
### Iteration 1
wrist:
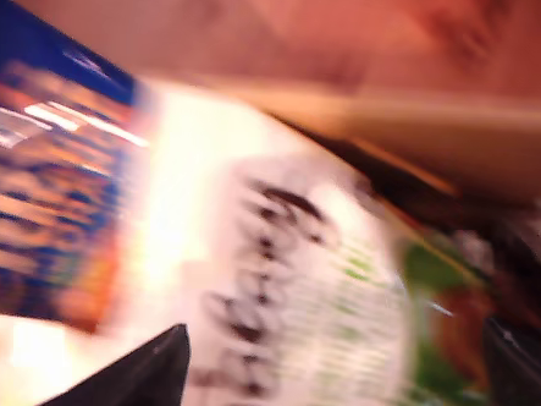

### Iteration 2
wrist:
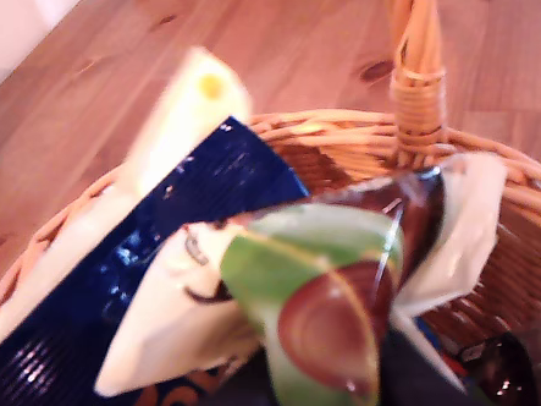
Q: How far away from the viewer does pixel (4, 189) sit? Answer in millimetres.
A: 452 millimetres.
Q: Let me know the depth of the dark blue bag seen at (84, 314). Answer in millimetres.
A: 146 millimetres.
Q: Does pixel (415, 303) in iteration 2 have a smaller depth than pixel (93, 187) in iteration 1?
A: Yes.
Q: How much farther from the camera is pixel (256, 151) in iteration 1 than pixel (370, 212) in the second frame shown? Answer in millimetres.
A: 29 millimetres.
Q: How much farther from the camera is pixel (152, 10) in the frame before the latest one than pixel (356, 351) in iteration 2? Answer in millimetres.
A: 155 millimetres.
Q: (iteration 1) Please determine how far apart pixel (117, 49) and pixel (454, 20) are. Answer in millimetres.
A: 137 millimetres.
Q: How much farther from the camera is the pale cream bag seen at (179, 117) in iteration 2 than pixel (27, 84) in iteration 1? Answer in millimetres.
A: 29 millimetres.
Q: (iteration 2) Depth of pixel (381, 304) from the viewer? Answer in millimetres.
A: 94 millimetres.
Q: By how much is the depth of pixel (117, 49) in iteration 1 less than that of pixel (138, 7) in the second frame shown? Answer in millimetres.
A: 366 millimetres.
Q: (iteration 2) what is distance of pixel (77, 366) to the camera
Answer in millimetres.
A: 143 millimetres.
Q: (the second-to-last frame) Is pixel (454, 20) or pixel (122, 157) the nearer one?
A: Pixel (122, 157).
